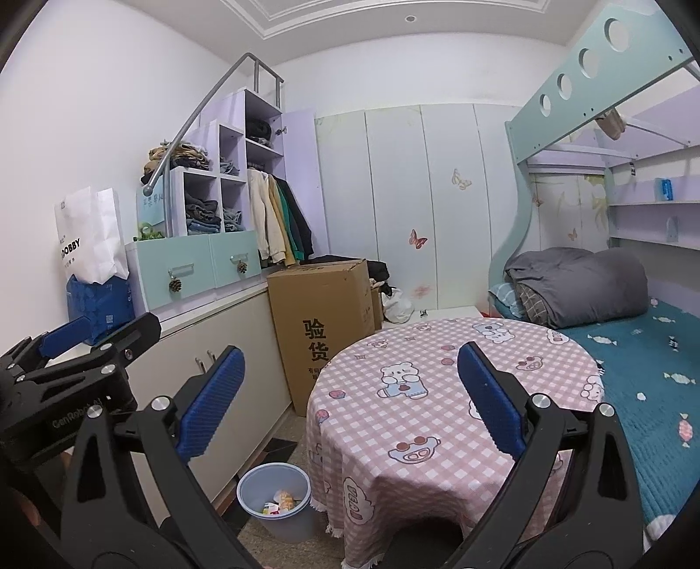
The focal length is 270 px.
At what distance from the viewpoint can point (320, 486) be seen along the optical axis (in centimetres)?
44.1

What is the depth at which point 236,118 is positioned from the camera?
4.339 ft

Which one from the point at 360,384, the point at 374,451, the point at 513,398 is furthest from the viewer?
the point at 360,384

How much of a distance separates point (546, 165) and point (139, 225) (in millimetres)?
2472

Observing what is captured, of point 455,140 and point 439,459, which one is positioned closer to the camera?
point 439,459

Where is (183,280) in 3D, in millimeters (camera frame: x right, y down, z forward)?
(-646, 41, 893)

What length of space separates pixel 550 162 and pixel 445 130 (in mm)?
809

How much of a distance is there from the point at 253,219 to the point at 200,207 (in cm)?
39.0

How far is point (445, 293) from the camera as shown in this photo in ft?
5.870

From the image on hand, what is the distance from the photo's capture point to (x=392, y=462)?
0.264 m

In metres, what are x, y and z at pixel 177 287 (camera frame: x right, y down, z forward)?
(-0.625, 0.065, 0.822)

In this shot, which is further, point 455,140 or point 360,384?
point 455,140

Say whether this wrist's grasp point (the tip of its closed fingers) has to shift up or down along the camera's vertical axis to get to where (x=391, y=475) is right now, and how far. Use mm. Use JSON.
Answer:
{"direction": "down", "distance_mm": 204}

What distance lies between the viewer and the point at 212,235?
1.060 m

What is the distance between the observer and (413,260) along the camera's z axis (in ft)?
5.929

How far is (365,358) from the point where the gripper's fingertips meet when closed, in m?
0.475

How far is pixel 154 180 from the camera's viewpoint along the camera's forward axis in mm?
775

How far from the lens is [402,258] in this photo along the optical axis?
1.821 meters

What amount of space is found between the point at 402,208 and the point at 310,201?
0.634 m

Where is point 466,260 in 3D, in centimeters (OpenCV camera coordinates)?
(78.0, -6.2, 172.4)

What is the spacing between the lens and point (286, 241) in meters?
1.474

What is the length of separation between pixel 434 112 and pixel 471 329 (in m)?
1.621

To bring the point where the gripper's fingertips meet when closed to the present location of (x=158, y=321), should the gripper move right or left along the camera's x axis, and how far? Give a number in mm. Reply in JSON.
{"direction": "left", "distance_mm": 114}

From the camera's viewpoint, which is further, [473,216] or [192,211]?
[473,216]

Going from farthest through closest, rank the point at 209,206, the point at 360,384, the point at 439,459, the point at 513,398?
the point at 209,206, the point at 360,384, the point at 439,459, the point at 513,398

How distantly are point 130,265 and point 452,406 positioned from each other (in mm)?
1010

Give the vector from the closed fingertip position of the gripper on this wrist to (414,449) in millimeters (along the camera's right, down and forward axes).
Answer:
(79, 193, 152)
